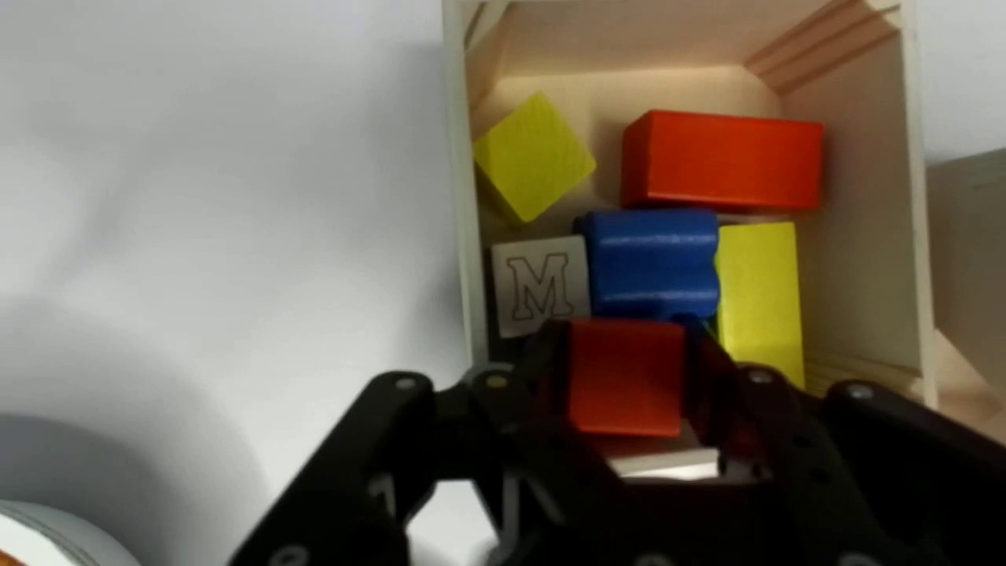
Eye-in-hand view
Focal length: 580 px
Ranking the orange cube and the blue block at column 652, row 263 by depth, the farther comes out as the blue block.
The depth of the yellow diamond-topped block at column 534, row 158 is 19.0 cm.
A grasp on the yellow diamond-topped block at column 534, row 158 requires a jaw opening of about 3.6 cm.
